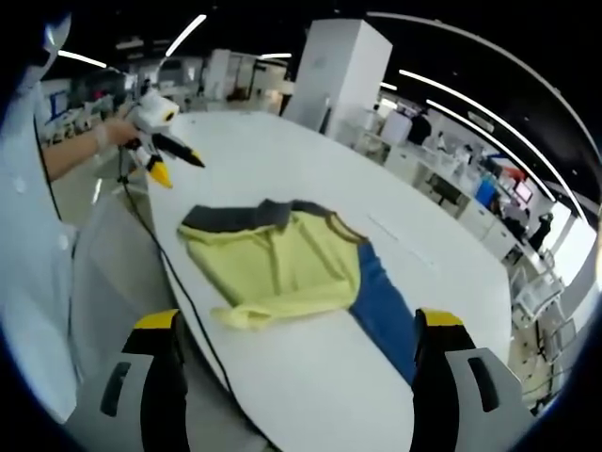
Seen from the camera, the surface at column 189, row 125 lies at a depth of 100.3 centimetres.
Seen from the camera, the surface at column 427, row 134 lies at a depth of 326.4 centimetres.
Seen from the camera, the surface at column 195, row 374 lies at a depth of 19.5 centimetres.
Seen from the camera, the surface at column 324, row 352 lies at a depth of 27.1 centimetres.
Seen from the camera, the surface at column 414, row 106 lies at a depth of 500.9 centimetres.
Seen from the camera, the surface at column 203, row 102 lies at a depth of 449.7 centimetres.
